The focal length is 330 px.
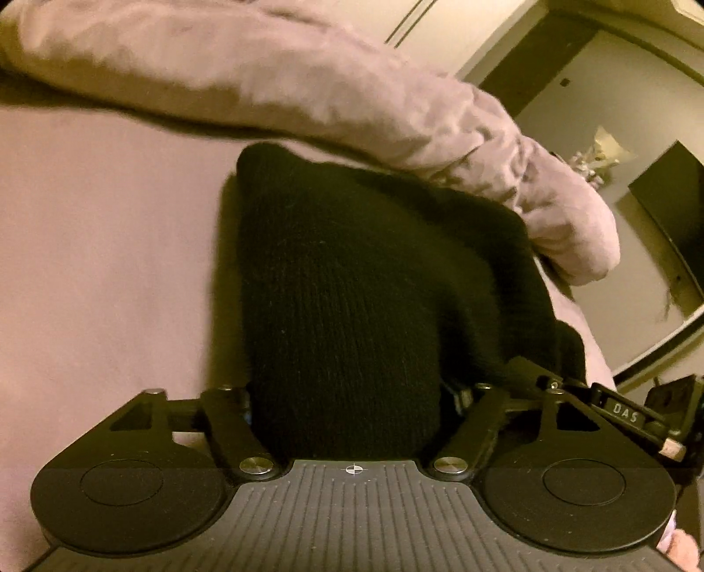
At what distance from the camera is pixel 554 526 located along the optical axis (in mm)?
38

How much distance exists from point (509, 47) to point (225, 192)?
13.808 ft

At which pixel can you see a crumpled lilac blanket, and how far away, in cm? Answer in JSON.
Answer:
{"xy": [308, 88], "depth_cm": 29.6}

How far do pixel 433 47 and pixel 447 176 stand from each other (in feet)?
5.580

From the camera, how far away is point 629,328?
1440mm

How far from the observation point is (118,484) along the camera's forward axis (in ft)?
0.148

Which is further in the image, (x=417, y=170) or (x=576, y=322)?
(x=576, y=322)

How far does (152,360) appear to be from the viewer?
0.481 ft

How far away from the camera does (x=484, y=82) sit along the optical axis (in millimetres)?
3148

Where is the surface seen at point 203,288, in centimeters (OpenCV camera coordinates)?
(-9.3, -0.2, 18.9)

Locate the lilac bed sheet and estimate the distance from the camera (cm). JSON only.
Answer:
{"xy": [110, 241], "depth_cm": 16.5}

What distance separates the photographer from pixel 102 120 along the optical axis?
0.207 m

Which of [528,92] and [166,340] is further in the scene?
[528,92]

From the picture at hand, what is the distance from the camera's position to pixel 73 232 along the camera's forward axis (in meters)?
0.150

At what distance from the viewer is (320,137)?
13.85 inches

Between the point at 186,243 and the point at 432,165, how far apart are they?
0.349m

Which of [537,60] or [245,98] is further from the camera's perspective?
[537,60]

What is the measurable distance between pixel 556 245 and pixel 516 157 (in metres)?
0.177

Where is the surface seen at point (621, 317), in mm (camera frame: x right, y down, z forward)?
(1624, 156, 1504)
